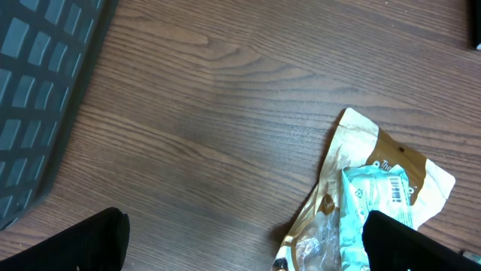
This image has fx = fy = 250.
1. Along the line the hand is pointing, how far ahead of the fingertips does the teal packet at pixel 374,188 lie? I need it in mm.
~121 millimetres
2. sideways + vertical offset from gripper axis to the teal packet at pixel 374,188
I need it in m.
Right: 0.131 metres, down: 0.079 metres
